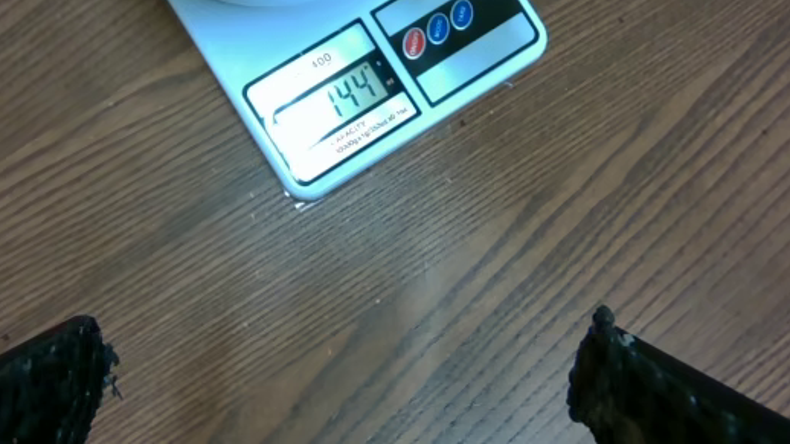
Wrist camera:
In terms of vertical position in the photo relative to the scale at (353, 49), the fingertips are further down.
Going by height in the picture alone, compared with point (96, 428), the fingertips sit higher.
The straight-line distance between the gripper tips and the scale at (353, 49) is 170 millimetres.
